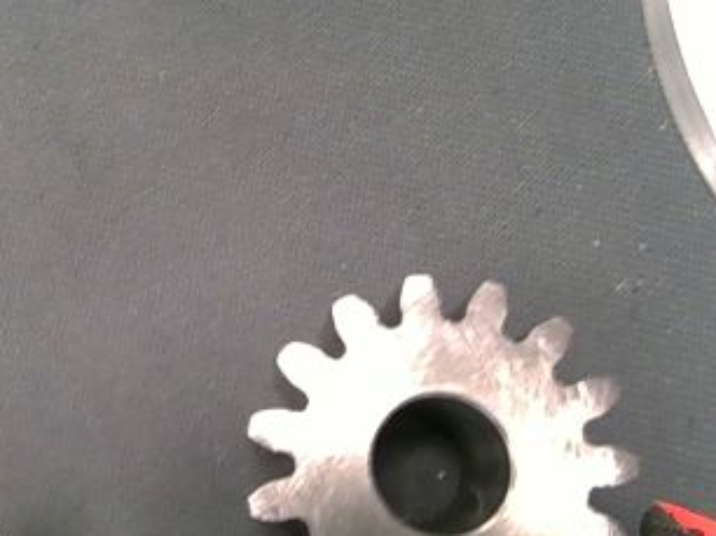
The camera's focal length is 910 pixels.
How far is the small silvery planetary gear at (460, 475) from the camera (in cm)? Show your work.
Actual size: about 3.9 cm
Edge pixels: (288, 475), (632, 475)
Apparent size = 632 - 288 = 344 px
Distance = focal length * actual size / apparent size = 910 * 3.9 / 344 = 10.3 cm
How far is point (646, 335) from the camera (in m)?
0.125
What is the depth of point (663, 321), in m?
0.125
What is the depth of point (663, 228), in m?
0.128
